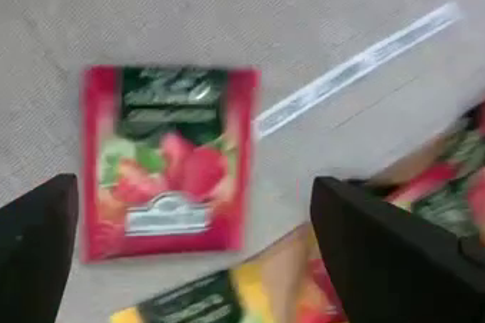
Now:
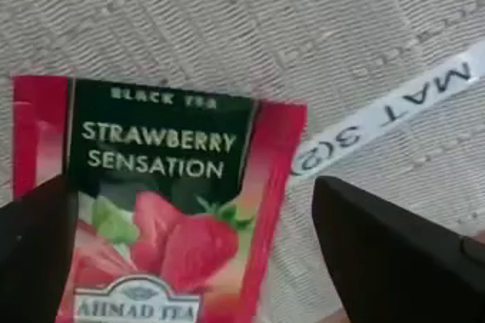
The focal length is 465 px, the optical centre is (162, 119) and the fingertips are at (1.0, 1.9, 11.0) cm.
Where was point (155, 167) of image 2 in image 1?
[172, 118]
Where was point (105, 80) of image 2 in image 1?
[140, 65]
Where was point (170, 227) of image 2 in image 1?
[185, 157]
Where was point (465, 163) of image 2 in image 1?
[368, 123]
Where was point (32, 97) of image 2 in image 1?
[95, 80]
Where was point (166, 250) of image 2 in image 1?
[184, 173]
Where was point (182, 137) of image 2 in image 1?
[187, 97]
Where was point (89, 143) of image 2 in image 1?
[131, 105]
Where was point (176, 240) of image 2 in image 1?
[189, 166]
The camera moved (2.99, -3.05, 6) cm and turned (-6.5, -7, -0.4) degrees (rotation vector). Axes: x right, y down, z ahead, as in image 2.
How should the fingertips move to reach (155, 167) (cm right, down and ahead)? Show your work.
In image 1: (172, 118)
Lens distortion: small
Without the rotation = (172, 118) rotated by (6.5, 7, 0.4) degrees = (230, 65)
Parallax in y = 65 - 167 = -102 px
Pixels from centre = 65 - 119 = -54 px
Depth = (focal length × move down - pixels from centre × move ahead) / parallax = (465 × (-3.05) - (-54) × 6) / (-102) = (-1418.25 - (-324)) / (-102) = -1094.25 / (-102) = 10.7 cm
Right of the camera = (x - centre x) × depth / focal length = (155 - 162) × 10.7 / 465 = -0.2 cm
Down from the camera = (y - centre y) × depth / focal length = (167 - 119) × 10.7 / 465 = 1.1 cm
From the fingertips = (right, down, depth) - fingertips = (-0.2, 1.1, 10.7) - (1.0, 1.9, 11.0) = (-1.2, -0.8, -0.3) cm
Between the fingers? yes
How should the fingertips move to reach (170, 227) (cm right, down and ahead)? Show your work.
In image 1: (185, 157)
Lens distortion: small
Without the rotation = (185, 157) rotated by (6.5, 7, 0.4) degrees = (242, 105)
Parallax in y = 105 - 227 = -122 px
Pixels from centre = 105 - 119 = -14 px
Depth = (focal length × move down - pixels from centre × move ahead) / parallax = (465 × (-3.05) - (-14) × 6) / (-122) = (-1418.25 - (-84)) / (-122) = -1334.25 / (-122) = 10.9 cm
Right of the camera = (x - centre x) × depth / focal length = (170 - 162) × 10.9 / 465 = 0.2 cm
Down from the camera = (y - centre y) × depth / focal length = (227 - 119) × 10.9 / 465 = 2.5 cm
From the fingertips = (right, down, depth) - fingertips = (0.2, 2.5, 10.9) - (1.0, 1.9, 11.0) = (-0.8, 0.6, -0.1) cm
Between the fingers? yes
